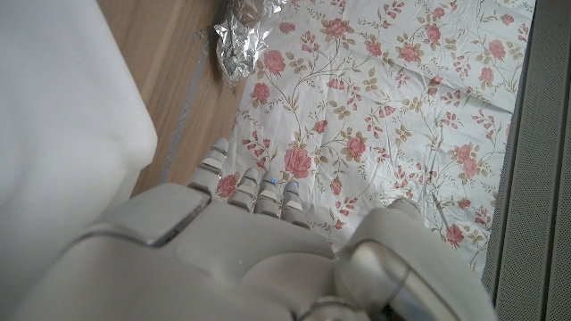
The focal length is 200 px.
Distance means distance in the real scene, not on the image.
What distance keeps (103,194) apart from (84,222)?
2.0 centimetres

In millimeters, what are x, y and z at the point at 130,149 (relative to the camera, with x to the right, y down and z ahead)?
(-127, -13, 159)

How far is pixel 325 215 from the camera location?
1.846 feet

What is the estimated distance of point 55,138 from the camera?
0.10 m

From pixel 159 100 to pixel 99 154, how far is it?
9.4 centimetres

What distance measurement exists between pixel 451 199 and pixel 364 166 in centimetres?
30.4

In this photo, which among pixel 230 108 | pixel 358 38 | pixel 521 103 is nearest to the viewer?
pixel 230 108

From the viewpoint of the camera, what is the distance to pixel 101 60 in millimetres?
116

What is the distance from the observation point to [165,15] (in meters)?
0.18

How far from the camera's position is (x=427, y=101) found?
0.63 metres

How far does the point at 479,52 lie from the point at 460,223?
51.9 centimetres

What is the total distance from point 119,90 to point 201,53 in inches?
6.35

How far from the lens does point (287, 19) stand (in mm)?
580

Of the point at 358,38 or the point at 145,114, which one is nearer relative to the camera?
the point at 145,114

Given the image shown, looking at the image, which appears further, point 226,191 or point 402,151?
point 402,151

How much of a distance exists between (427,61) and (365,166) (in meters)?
0.38

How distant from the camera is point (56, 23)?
0.298ft

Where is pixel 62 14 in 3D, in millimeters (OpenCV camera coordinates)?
(-105, -65, 92)

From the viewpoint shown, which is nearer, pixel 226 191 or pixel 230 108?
pixel 230 108

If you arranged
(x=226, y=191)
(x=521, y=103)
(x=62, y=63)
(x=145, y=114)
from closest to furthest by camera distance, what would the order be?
(x=62, y=63) → (x=145, y=114) → (x=226, y=191) → (x=521, y=103)

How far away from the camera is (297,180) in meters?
0.56

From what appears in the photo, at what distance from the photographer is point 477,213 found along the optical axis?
634 mm

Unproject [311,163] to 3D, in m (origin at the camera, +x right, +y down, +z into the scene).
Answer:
(0.066, -0.010, 0.573)
